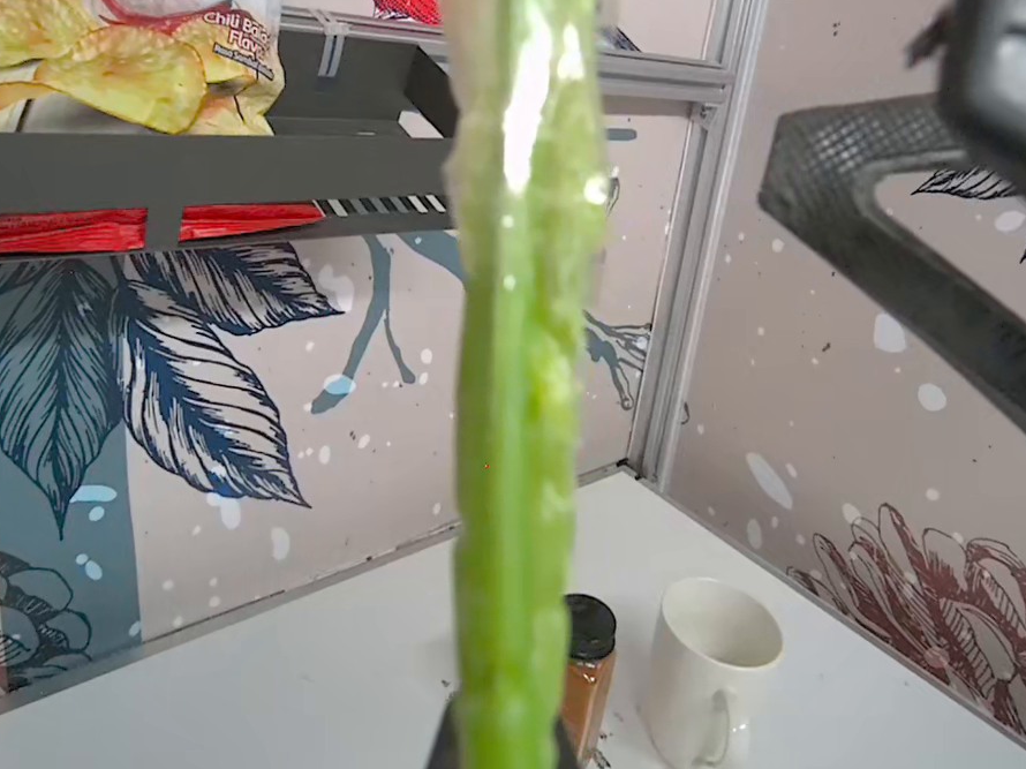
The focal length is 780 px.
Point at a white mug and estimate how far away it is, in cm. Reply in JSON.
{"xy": [710, 729], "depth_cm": 49.9}
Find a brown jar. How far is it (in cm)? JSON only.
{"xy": [595, 695], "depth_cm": 49.2}
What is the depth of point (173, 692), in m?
0.534
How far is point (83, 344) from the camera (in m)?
0.520
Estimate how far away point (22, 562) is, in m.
0.531
